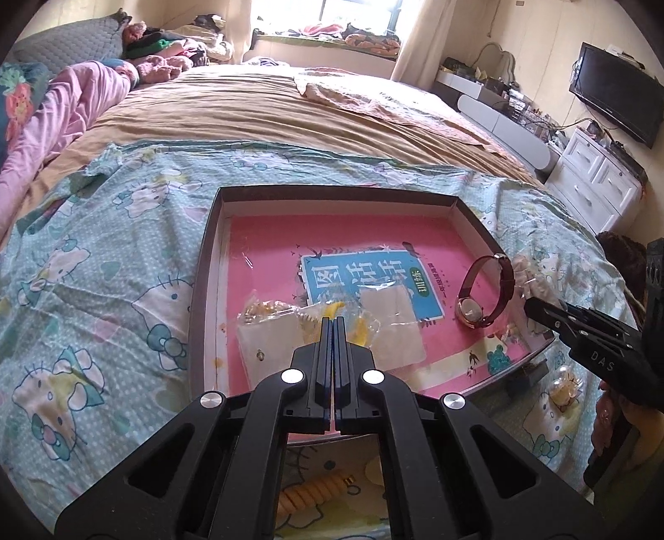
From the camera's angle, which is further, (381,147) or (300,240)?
(381,147)

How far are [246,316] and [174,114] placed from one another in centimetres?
62.7

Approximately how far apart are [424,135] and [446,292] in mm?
521

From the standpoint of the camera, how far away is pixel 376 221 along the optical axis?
0.977 feet

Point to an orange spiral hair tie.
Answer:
[315, 492]

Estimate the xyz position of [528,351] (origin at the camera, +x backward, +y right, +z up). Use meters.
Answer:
(-0.208, 0.212, -0.090)

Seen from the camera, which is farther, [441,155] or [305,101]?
[305,101]

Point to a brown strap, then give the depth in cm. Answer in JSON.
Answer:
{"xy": [486, 290], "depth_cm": 25.7}

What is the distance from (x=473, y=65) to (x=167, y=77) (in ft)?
9.521

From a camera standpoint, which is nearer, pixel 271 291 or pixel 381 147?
pixel 271 291

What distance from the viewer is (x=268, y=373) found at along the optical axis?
140mm

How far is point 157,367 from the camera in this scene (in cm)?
14.5

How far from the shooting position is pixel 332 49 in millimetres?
1897

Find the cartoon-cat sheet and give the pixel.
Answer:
(102, 269)

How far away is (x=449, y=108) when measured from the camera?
1.144 m

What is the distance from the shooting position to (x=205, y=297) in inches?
6.73

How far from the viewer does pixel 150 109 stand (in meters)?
0.502

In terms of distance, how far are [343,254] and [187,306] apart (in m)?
0.152

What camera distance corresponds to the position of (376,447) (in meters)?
0.143

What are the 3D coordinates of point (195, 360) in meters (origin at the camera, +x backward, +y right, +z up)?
(-0.131, -0.081, -0.054)

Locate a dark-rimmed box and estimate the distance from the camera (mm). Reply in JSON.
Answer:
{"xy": [338, 193], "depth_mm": 275}
